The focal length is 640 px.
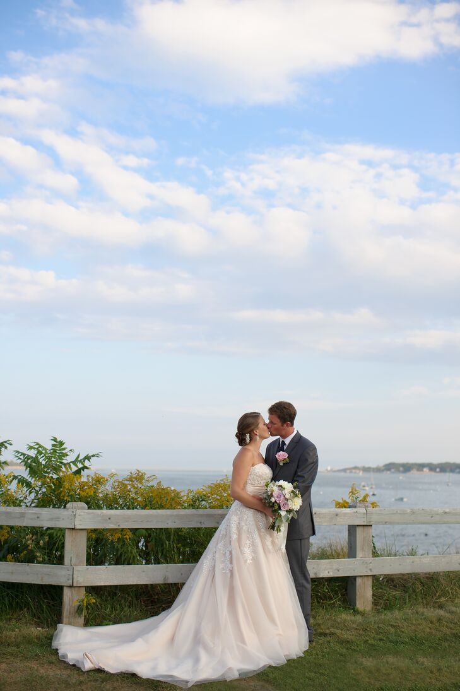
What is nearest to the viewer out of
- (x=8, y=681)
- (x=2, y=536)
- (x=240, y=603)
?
(x=8, y=681)

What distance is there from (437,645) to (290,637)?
151 cm

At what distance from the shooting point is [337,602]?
7312mm

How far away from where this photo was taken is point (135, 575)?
646cm

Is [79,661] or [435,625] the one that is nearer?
[79,661]

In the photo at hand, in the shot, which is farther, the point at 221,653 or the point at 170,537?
the point at 170,537

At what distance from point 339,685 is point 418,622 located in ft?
6.56

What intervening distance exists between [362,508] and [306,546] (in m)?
1.10

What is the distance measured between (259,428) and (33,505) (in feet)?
9.79

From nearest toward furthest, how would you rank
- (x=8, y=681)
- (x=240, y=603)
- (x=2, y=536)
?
(x=8, y=681)
(x=240, y=603)
(x=2, y=536)

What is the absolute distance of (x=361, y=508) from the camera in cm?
730

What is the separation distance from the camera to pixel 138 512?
21.2 ft

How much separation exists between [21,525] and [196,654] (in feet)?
7.21

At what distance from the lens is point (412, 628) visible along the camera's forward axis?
21.7 ft

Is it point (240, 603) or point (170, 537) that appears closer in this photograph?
point (240, 603)

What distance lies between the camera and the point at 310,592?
6.50 metres

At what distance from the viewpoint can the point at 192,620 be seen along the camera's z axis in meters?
5.79

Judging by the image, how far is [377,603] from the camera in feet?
24.7

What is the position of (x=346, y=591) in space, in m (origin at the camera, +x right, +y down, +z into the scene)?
(1.36, 2.89, 7.50)

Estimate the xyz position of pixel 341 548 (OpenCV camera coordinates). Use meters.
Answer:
(1.64, 2.99, 9.38)

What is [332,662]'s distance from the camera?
5.67 m

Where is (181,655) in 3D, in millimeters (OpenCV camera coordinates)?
(-417, 2666, 5477)

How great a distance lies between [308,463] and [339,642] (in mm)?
1737
